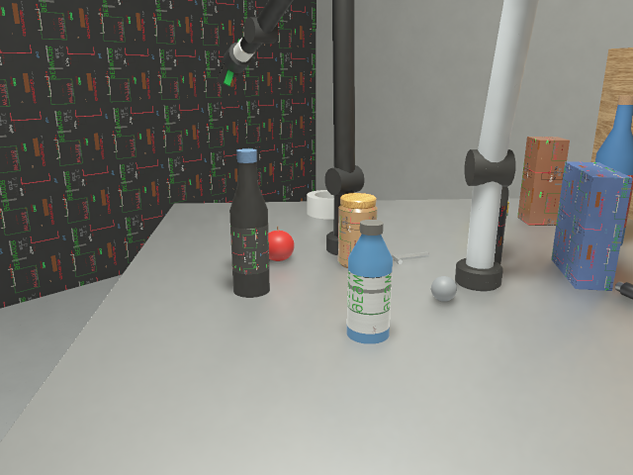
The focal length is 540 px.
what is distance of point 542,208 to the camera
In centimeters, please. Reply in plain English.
About 124.7 cm from the camera.
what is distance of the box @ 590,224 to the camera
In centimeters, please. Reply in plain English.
About 86.1 cm from the camera.
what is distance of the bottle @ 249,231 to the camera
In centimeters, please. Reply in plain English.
About 82.5 cm from the camera.
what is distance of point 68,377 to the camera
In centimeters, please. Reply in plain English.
About 63.6 cm from the camera.
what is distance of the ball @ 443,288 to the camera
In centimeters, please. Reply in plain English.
About 82.6 cm from the camera.
